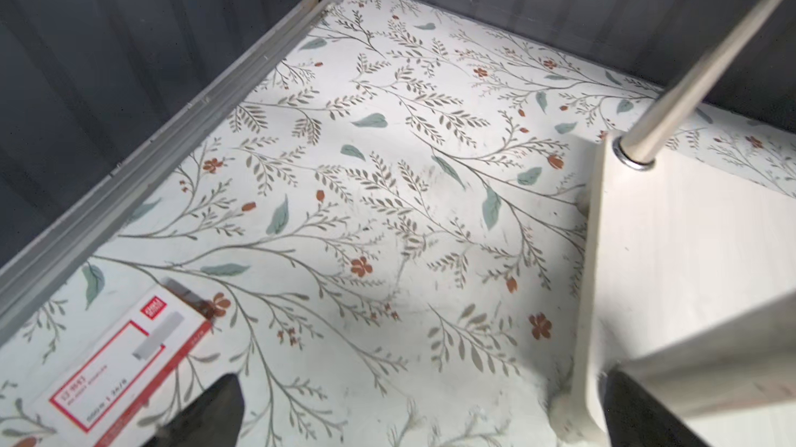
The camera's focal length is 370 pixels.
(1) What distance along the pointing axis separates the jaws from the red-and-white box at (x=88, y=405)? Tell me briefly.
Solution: Around 5.5 cm forward.
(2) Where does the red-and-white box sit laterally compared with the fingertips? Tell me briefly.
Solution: Around 16.2 cm to the left.
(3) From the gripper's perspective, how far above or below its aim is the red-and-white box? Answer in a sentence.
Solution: Moving 8.2 cm down aligns it.
